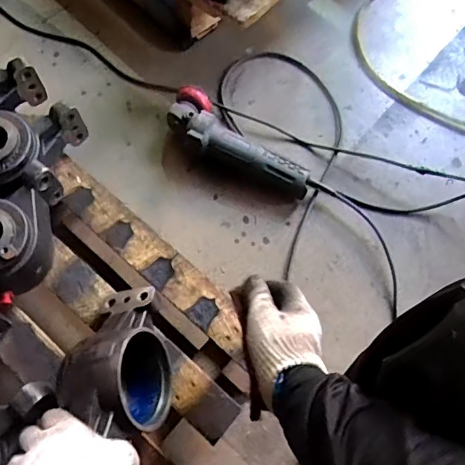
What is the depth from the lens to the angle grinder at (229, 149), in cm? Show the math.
Opposite edges: (175, 101), (304, 198)
Actual size across the line of sight ≈ 26.7 cm
Apparent size = √((304 - 175)² + (198 - 101)²) = 161 px
Focal length ≈ 480 px
Distance from the camera = focal length × actual size / apparent size = 480 × 26.7 / 161 = 79.6 cm
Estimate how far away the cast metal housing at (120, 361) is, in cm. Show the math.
Opposite edges: (118, 292), (118, 437)
Actual size across the line of sight ≈ 17.1 cm
Apparent size = 437 - 292 = 145 px
Distance from the camera = focal length × actual size / apparent size = 480 × 17.1 / 145 = 56.6 cm
